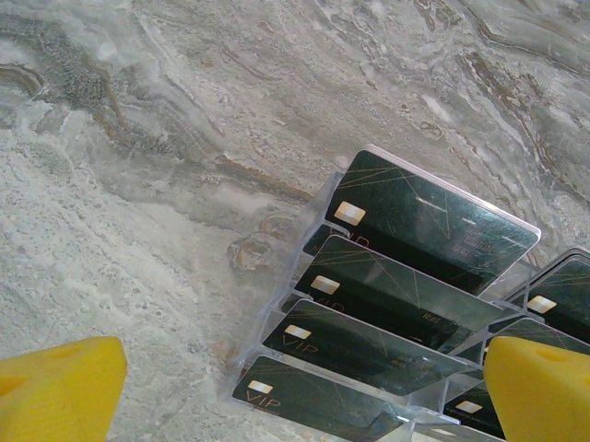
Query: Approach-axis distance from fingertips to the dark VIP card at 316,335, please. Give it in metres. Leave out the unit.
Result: 0.062
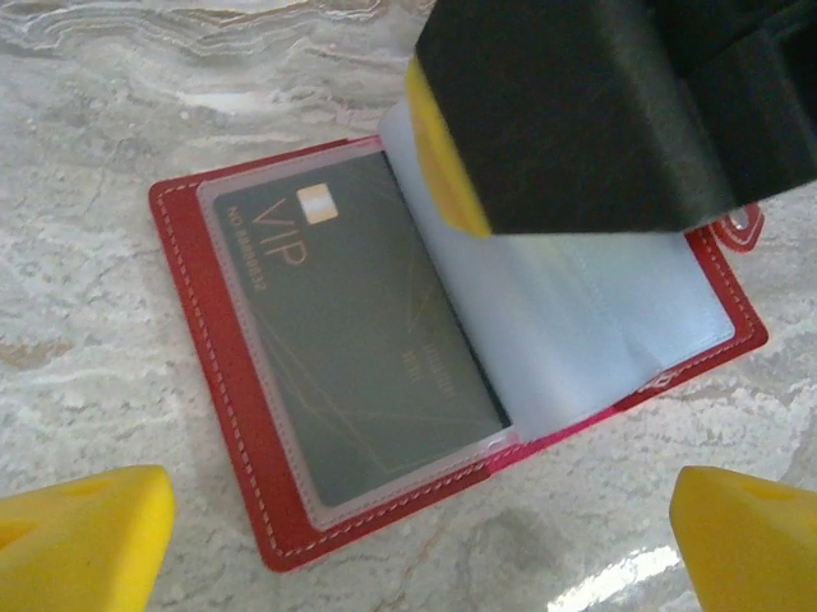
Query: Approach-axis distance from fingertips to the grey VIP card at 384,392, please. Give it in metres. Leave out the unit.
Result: 0.039
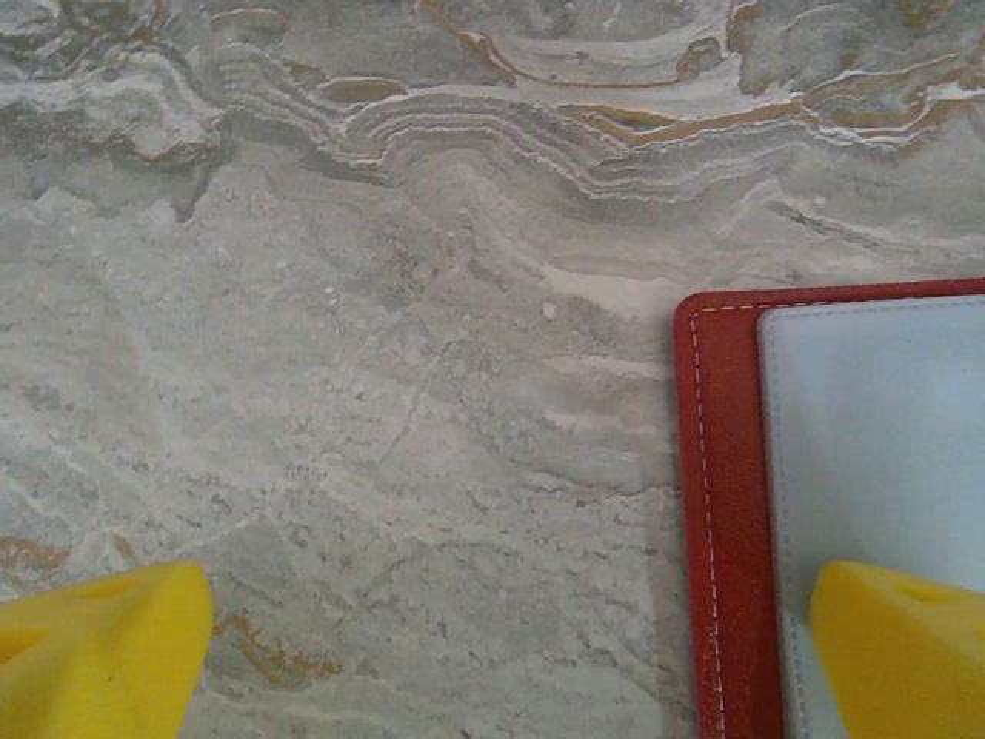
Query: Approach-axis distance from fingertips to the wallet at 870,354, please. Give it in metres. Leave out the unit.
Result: 0.023
